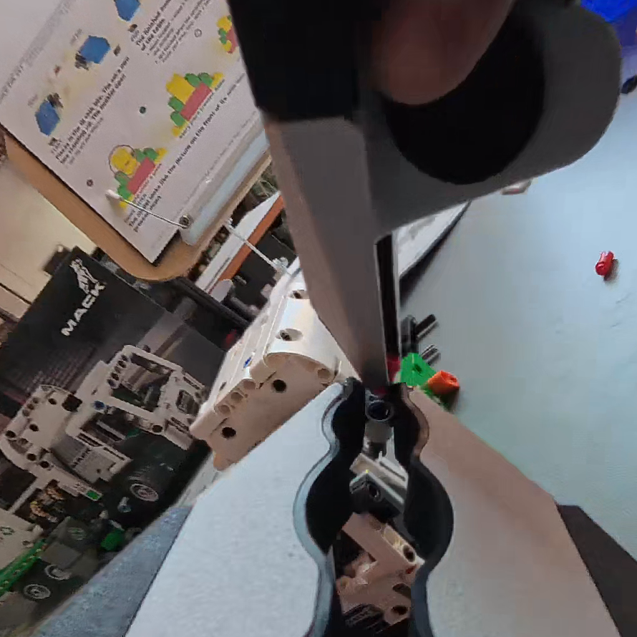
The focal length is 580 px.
[INFO] line length the surface at <478, 483> to the beam end-on at <377, 413>: 42 millimeters
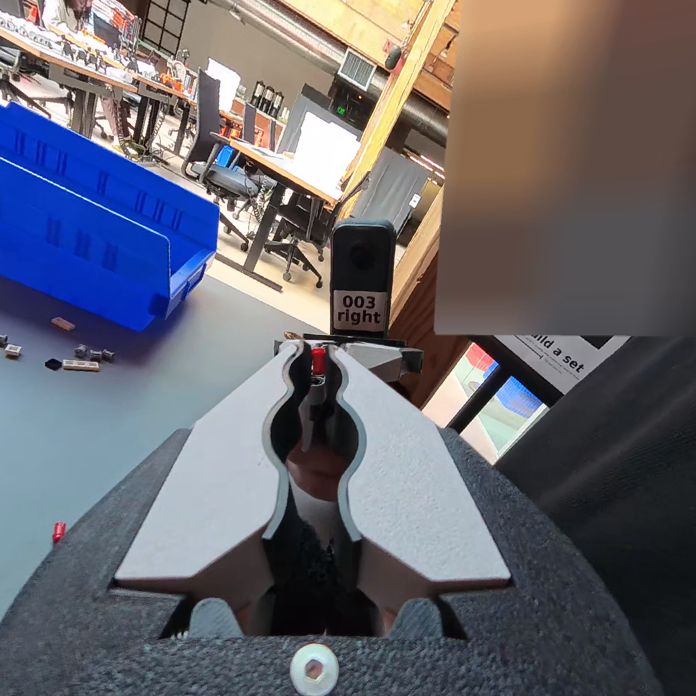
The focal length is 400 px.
[INFO] line length the blue bin at <26, 207> to the surface at <75, 328>: 99 millimeters
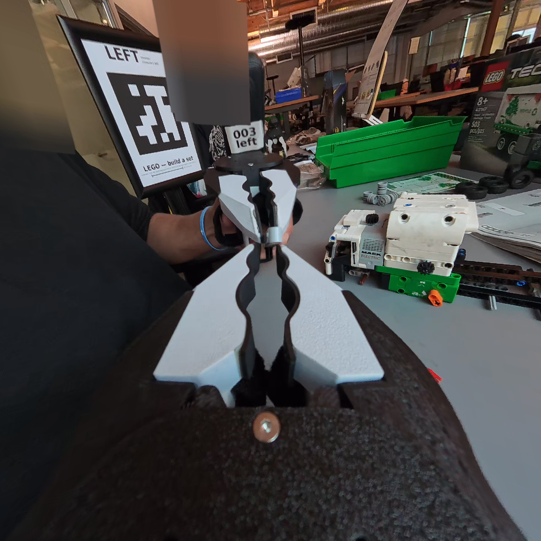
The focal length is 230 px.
[INFO] line length the stand at <140, 117> to the green bin at <380, 152>: 555 millimeters
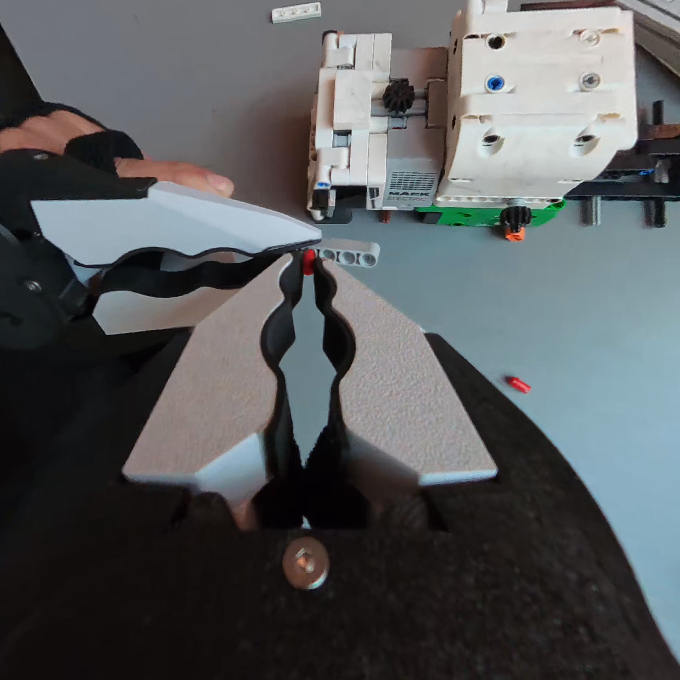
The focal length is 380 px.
[INFO] line length the white plate at <295, 12> to the light grey beam at <349, 253>: 196 millimeters
